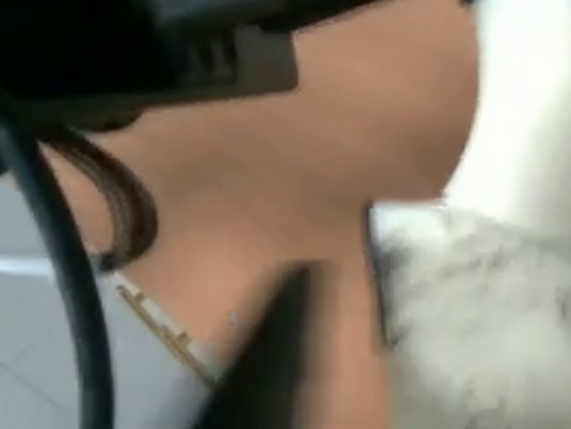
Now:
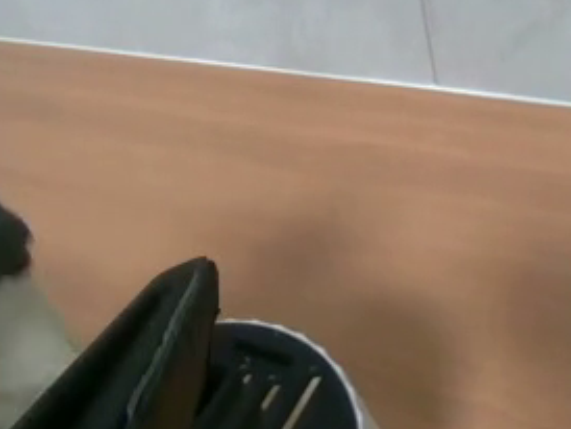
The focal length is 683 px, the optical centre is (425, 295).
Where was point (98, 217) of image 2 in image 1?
[418, 75]
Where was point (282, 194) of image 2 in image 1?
out of view
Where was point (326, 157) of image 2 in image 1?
out of view
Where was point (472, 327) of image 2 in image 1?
out of view
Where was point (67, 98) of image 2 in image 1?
out of view
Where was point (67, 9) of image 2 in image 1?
out of view
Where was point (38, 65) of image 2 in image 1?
out of view
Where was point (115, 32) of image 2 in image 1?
out of view
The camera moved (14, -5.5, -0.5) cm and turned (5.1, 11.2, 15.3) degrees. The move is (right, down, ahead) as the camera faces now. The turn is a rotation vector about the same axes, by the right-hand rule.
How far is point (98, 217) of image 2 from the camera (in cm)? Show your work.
Match in image 1: (418, 75)
Lens distortion: small
With the camera's turn undone = (418, 75) rotated by (-5.1, -11.2, -15.3) degrees = (235, 162)
Disparity in x = 235 - 98 = 137 px
Pixels from centre = 235 - 425 = -190 px
Depth = (focal length * move right - pixels from centre * move ahead) / disparity = (683 * 14 - (-190) * (-0.5)) / 137 = (9562 - 95) / 137 = 9467 / 137 = 69.1 cm
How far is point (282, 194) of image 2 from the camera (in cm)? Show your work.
Match in image 1: out of view, so can't triangulate
Estimated depth: about 65.4 cm
